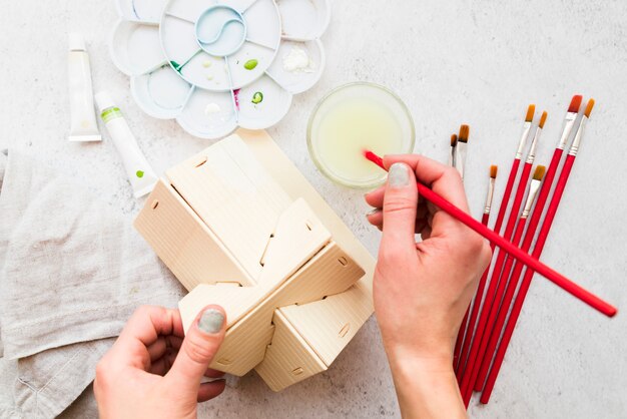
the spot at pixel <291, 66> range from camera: 69 cm.
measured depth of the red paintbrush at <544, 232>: 67 cm.
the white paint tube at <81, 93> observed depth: 68 cm.
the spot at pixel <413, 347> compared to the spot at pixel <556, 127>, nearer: The spot at pixel <413, 347>.
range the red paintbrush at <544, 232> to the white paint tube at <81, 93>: 38 cm.
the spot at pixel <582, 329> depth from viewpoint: 69 cm.
